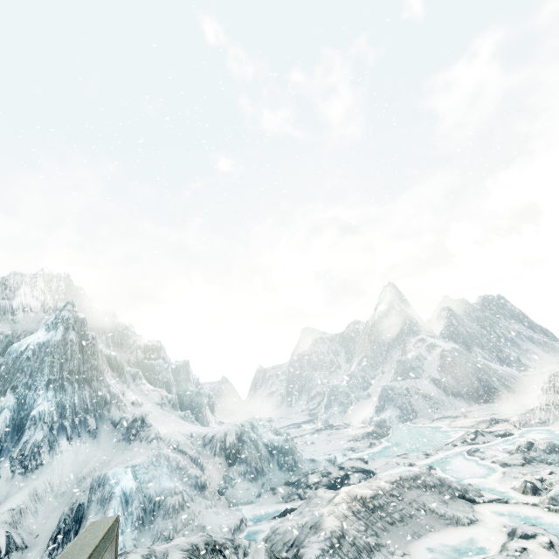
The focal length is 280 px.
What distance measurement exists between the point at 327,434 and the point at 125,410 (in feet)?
98.3

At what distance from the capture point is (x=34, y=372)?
2333 cm

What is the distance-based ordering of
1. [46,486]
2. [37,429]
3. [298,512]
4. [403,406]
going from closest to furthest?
[298,512], [46,486], [37,429], [403,406]

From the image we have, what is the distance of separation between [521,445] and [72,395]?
116ft

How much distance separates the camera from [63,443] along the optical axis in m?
21.0

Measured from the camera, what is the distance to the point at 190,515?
15781 millimetres

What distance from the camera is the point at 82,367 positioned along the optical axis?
2619 cm

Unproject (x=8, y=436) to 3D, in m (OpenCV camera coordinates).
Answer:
(-19.15, 11.07, 19.73)

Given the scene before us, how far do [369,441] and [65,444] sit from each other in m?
31.0

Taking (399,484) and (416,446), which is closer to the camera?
(399,484)

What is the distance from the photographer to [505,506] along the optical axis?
1385 centimetres

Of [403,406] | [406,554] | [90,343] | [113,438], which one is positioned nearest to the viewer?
[406,554]

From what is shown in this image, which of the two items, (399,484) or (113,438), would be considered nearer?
(399,484)

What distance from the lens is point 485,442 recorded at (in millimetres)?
25172

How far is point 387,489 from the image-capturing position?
50.1 ft

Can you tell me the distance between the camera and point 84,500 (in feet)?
50.5

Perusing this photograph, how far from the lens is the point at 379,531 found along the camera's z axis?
41.4ft

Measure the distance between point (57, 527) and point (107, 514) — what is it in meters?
2.56

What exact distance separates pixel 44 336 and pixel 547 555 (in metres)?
35.4

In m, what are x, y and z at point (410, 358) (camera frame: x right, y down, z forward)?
(26.86, 16.26, 57.50)

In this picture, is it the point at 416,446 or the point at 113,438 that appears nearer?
the point at 113,438

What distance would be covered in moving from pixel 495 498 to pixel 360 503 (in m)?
7.07

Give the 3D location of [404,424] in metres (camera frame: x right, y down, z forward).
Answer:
(19.41, 22.52, 43.28)
